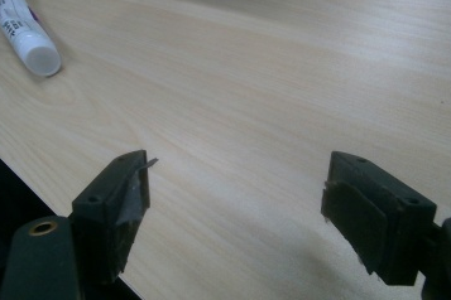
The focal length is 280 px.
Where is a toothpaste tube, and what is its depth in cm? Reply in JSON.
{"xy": [28, 38], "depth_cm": 22.3}
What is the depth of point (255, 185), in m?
0.146
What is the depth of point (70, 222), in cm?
6.4
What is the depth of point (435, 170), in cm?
13.3
